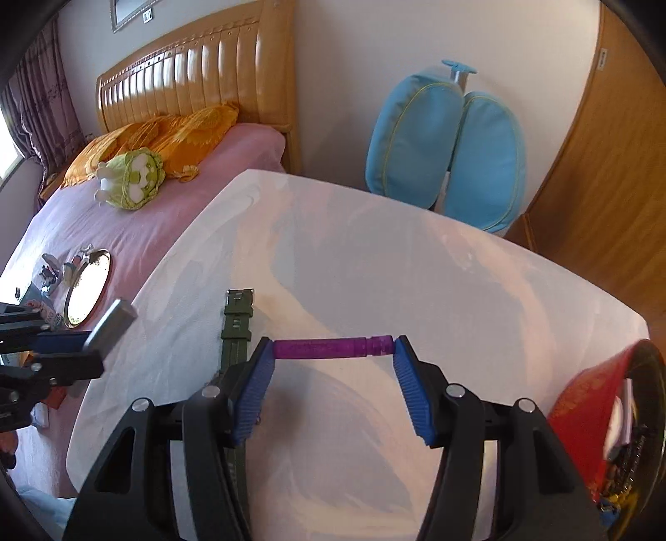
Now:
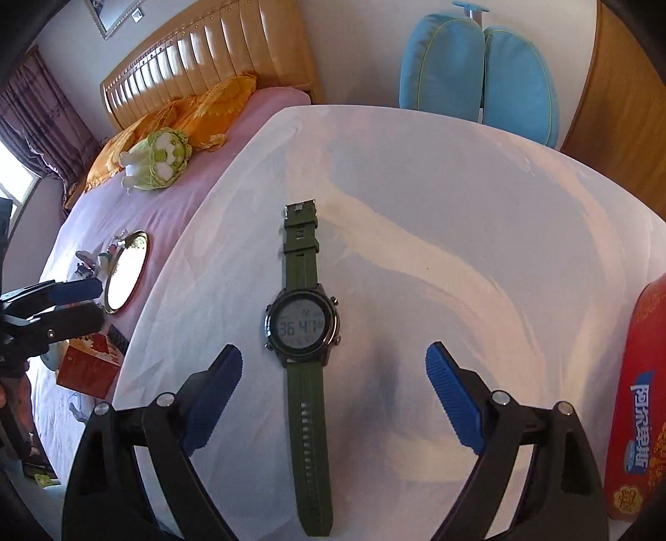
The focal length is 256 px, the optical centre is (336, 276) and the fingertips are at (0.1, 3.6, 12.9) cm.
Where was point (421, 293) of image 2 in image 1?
[332, 390]
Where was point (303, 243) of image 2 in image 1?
[237, 332]
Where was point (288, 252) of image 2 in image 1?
[224, 338]
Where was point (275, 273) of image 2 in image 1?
[213, 353]
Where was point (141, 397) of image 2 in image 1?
[99, 434]
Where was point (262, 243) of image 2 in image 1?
[205, 322]
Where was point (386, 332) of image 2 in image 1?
[297, 421]
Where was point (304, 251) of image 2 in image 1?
[238, 340]
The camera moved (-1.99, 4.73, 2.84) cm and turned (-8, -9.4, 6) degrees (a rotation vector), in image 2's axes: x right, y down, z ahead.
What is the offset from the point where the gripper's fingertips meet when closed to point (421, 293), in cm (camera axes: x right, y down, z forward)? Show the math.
Same point in image 1: (332, 390)
Lens distortion: too large to triangulate
Depth ≈ 15.6 cm
Right of the camera ≈ 5.4 cm
Down from the camera ≈ 1.0 cm
From the fingertips = (right, down, depth) - fingertips = (5.4, 1.0, 15.6) - (0.1, 3.6, 12.9) = (5.3, -2.6, 2.7) cm
Between the fingers? no
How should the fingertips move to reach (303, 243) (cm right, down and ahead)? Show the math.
Same point in image 1: (237, 332)
Lens distortion: too large to triangulate
Depth ≈ 17.8 cm
Right of the camera = (x - centre x) · depth / focal length = (303 - 336) · 17.8 / 256 = -2.3 cm
Down from the camera = (y - centre y) · depth / focal length = (243 - 276) · 17.8 / 256 = -2.3 cm
From the fingertips = (right, down, depth) - fingertips = (-2.3, -2.3, 17.8) - (0.1, 3.6, 12.9) = (-2.4, -5.9, 4.9) cm
Between the fingers? no
